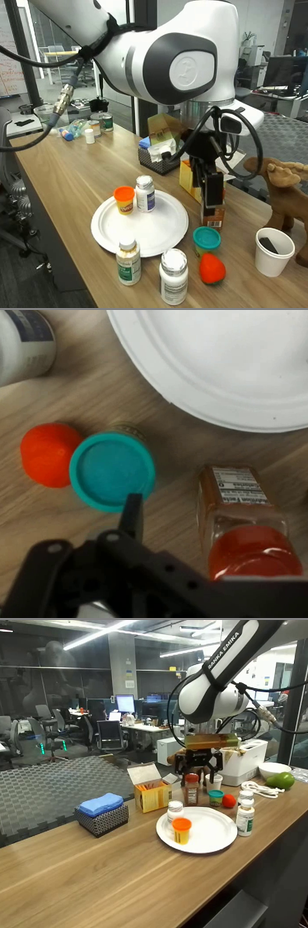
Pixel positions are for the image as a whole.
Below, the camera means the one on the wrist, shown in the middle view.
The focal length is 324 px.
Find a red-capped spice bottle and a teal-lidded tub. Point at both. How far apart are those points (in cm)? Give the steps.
Red-capped spice bottle: pixel (239, 507), depth: about 17.7 cm
Teal-lidded tub: pixel (113, 471), depth: about 19.4 cm
Gap in the image plane: about 7.4 cm
Depth gap = 19.4 - 17.7 = 1.7 cm
Total distance = sqrt(gap in the image plane^2 + depth gap^2) = sqrt(7.4^2 + 1.7^2) = 7.6 cm
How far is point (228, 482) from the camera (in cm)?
20.8
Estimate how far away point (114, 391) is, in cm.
22.8
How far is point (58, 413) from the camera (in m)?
0.234
